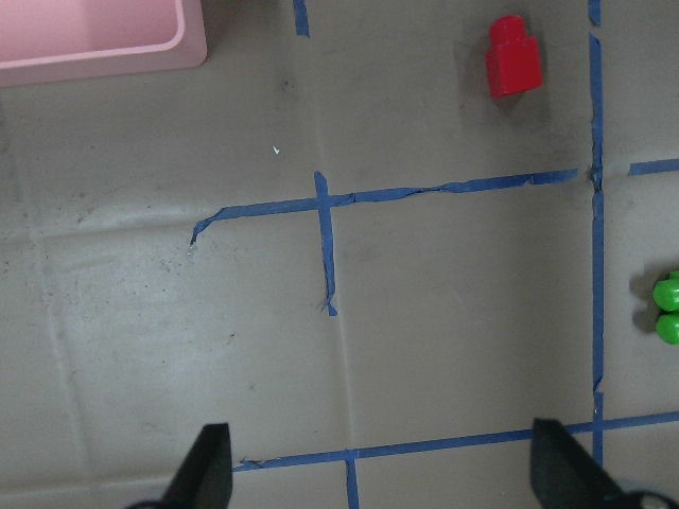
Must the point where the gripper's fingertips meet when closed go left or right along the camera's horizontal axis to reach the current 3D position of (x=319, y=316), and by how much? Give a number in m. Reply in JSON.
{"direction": "left", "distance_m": 0.031}

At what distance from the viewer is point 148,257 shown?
0.43 metres

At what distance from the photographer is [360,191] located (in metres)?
0.42

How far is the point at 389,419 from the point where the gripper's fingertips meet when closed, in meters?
0.32

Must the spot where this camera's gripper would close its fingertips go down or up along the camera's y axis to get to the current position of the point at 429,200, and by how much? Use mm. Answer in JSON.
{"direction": "up", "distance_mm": 104}

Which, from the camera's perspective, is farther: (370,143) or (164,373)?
(164,373)

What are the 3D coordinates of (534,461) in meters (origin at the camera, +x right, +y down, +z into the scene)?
(0.056, 0.060, 0.143)

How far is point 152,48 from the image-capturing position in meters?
0.30

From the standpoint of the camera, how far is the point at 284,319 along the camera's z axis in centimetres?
44.1

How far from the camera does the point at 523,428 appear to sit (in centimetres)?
46.9

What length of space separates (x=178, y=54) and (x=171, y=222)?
0.15 meters

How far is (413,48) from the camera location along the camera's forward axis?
40.0 cm

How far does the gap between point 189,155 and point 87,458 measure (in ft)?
0.98

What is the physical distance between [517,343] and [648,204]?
167 mm

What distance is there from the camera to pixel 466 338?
1.475 ft

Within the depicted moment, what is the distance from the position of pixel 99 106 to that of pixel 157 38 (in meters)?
0.07

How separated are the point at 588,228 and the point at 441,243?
0.13 m

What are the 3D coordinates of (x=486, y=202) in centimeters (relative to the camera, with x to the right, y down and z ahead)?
(12.5, -4.5, 42.6)

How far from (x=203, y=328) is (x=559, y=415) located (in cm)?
34.2

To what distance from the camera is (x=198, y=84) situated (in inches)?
15.77

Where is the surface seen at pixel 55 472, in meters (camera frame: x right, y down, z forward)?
(-0.270, 0.206, 0.463)

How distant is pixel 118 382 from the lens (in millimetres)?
448

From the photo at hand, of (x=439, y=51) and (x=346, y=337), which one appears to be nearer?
(x=439, y=51)

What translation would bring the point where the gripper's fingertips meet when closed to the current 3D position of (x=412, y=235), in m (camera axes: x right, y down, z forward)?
(0.050, -0.074, 0.270)
